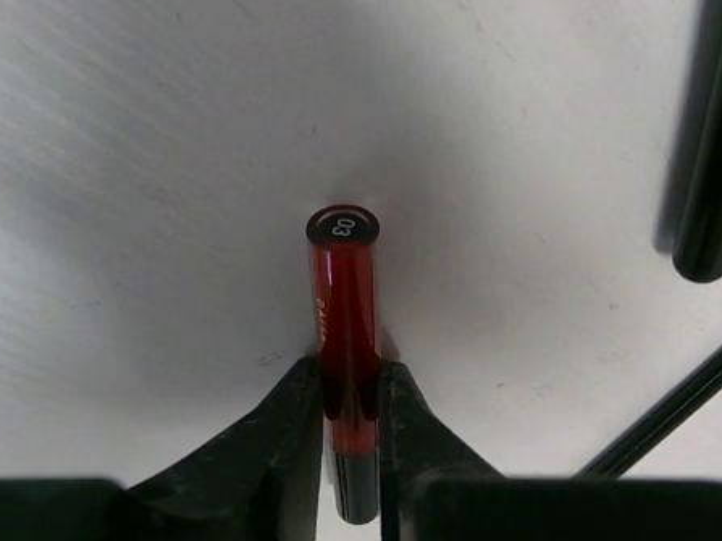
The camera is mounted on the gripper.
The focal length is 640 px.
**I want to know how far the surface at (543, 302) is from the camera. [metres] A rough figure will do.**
0.14

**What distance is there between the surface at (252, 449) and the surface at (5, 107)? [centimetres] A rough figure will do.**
6

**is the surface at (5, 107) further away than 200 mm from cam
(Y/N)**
N

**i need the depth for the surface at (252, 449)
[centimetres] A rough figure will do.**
9

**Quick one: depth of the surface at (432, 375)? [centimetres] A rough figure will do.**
15

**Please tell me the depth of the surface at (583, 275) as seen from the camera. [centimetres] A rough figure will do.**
13

